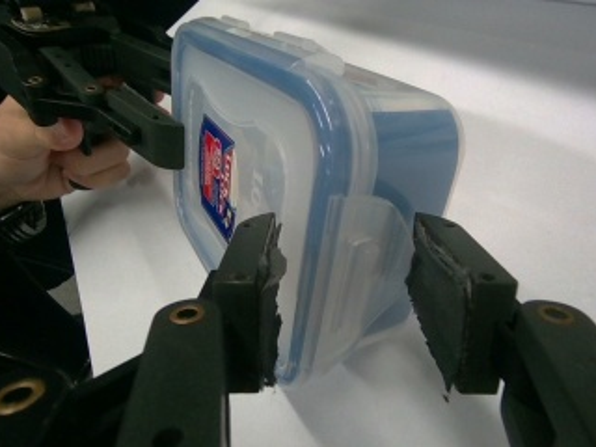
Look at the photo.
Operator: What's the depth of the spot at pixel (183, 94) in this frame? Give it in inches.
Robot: 6.9
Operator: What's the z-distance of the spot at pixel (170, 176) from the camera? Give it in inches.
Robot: 11.4
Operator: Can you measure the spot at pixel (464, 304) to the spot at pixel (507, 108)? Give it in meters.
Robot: 0.131
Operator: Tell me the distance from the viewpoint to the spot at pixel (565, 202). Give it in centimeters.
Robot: 13.8
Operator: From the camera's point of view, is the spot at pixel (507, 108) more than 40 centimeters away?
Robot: Nope.
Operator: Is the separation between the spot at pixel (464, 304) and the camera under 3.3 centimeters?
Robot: Nope.
